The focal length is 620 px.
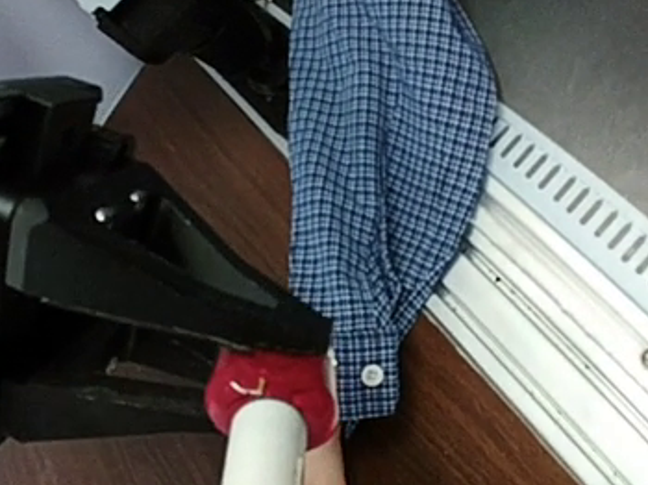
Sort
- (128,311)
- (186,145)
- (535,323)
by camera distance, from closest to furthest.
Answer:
(128,311)
(535,323)
(186,145)

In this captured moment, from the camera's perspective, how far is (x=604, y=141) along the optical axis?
33.8cm

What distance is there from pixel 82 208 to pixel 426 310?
28.2 centimetres

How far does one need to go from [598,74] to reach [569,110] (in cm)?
3.0

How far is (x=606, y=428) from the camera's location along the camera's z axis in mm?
303

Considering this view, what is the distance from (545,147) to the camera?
1.179 ft

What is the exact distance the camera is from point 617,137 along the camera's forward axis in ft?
1.095

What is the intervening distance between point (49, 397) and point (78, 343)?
0.065 ft

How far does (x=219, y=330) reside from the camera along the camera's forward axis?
141 mm

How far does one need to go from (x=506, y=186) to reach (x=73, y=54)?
0.502 m

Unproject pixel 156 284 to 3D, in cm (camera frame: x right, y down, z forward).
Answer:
(-3.7, 0.9, 13.5)

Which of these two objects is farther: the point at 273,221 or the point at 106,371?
the point at 273,221

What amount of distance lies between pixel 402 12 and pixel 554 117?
0.380ft

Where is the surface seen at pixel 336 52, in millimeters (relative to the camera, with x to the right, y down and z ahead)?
(8, -131, 419)

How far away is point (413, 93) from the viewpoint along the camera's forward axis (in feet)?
1.261

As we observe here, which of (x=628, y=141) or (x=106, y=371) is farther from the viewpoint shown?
(x=628, y=141)

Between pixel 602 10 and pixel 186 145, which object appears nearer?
pixel 602 10

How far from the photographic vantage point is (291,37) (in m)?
0.452

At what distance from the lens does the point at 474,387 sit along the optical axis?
353mm

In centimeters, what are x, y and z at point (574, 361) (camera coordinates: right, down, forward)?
(13.8, 6.6, 32.2)

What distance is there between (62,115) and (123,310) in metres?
0.052

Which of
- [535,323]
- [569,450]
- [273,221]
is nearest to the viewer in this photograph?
[569,450]

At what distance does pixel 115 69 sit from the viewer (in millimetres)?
677
